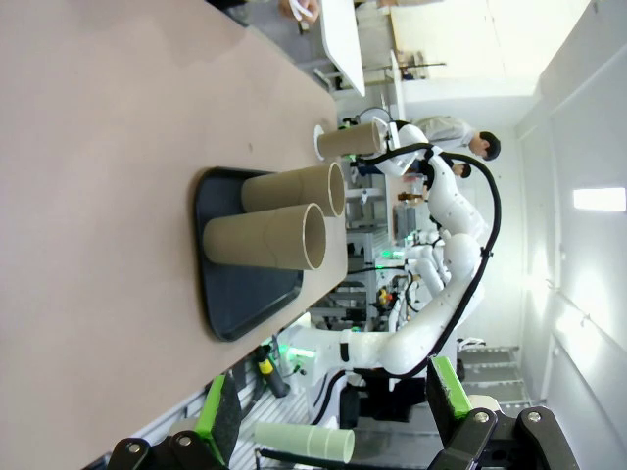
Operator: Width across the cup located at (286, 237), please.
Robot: 7.2 cm
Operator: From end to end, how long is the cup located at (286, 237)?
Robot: 17.2 cm
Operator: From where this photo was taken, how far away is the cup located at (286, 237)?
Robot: 42.1 cm
